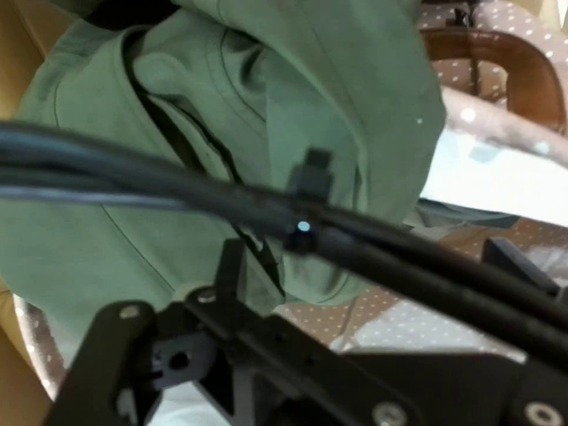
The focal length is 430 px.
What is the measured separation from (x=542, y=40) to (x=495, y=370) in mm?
344

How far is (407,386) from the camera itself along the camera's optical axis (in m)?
0.086

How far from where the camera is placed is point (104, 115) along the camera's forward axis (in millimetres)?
219

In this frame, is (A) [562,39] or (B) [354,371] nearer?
(B) [354,371]

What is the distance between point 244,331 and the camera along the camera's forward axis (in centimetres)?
9.4

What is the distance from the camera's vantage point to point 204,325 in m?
0.107

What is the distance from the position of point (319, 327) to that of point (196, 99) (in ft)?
1.100

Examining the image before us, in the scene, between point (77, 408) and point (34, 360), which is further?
point (34, 360)

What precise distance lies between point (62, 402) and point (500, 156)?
0.654 feet

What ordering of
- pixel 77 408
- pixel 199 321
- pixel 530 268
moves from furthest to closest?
pixel 530 268, pixel 199 321, pixel 77 408

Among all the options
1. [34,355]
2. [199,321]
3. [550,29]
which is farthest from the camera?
[550,29]

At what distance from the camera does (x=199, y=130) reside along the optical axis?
0.696 ft

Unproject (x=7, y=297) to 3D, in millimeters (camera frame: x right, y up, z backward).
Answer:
(-646, -198, -1018)

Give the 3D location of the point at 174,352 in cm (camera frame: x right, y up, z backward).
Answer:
(-2.8, -3.6, -11.2)

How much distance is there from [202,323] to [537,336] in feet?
0.245

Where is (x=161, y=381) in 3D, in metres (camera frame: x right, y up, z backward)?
(-0.032, -0.044, -0.114)

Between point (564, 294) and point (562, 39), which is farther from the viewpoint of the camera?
point (562, 39)

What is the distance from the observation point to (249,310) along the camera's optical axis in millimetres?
108

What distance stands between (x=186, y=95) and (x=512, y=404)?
182 millimetres

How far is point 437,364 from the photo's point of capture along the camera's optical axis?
0.304 ft

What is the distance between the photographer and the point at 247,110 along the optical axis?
198 millimetres

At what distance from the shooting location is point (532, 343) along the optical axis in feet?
0.291

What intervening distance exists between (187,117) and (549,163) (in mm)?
170
